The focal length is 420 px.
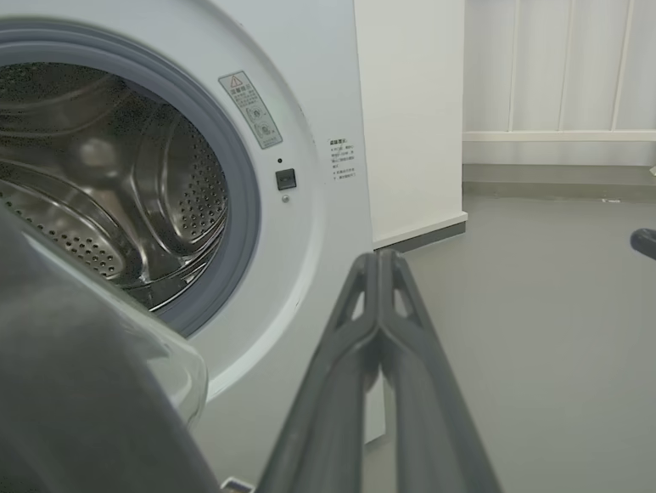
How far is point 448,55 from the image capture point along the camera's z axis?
114.4cm

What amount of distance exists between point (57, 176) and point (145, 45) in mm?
448

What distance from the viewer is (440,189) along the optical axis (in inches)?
51.33

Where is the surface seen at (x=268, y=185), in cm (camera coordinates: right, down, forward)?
(-6.6, -6.9, 48.5)

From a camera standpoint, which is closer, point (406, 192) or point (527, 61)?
point (406, 192)

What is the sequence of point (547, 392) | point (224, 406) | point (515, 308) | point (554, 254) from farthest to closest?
point (554, 254)
point (515, 308)
point (547, 392)
point (224, 406)

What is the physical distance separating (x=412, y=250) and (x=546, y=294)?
44.2cm

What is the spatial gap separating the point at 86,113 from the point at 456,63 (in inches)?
36.69

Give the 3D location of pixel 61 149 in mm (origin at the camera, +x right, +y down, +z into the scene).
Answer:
(-429, -158, 728)

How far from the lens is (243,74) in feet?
1.414

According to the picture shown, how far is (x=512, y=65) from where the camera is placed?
152.4 cm

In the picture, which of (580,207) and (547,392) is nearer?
(547,392)

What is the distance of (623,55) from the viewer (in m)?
1.302

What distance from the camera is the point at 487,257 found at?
3.987ft

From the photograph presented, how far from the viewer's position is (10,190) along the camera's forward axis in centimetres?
71.6

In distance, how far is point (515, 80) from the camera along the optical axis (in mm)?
1551

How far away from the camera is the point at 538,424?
0.681 m

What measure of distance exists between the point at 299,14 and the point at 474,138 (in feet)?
4.790

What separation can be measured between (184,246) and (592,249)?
1101 millimetres

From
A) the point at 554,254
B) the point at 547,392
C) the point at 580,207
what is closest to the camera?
the point at 547,392

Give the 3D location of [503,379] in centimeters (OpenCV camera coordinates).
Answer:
(34.3, 26.3, 78.5)

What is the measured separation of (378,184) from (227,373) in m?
0.783
